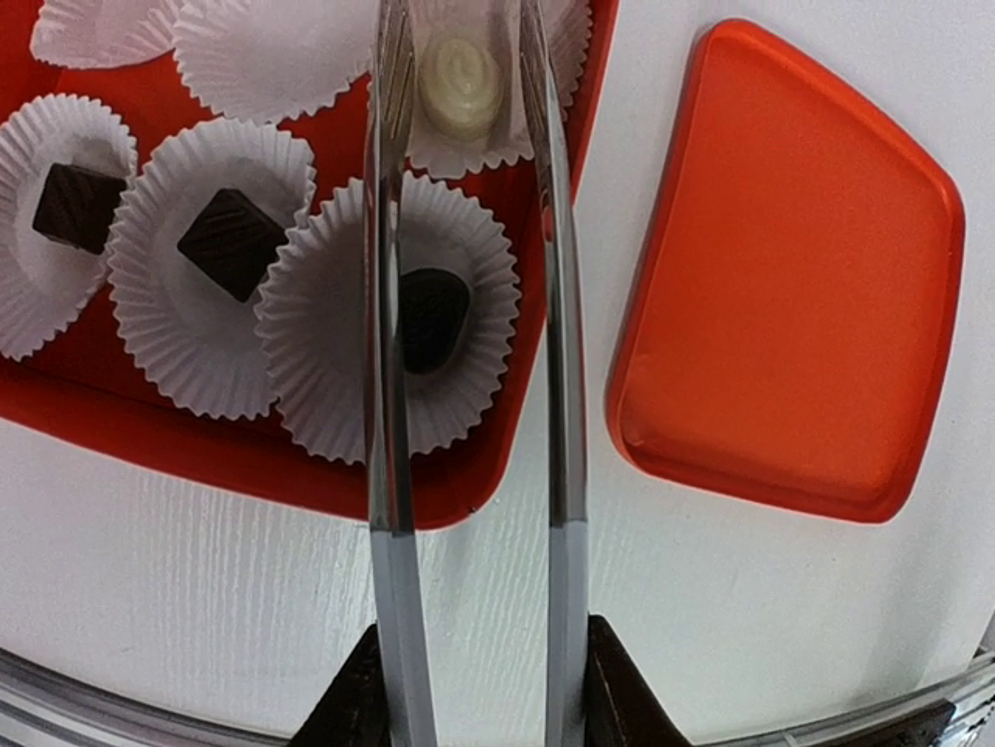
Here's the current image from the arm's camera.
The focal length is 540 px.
1. I want to add a text label beside the orange lid on its side facing the gripper. Should it go to the right or left of the orange lid?
a) right b) left
b
2. Should a rope on the orange lid be pulled rightwards to centre it in the frame?
a) no b) yes
a
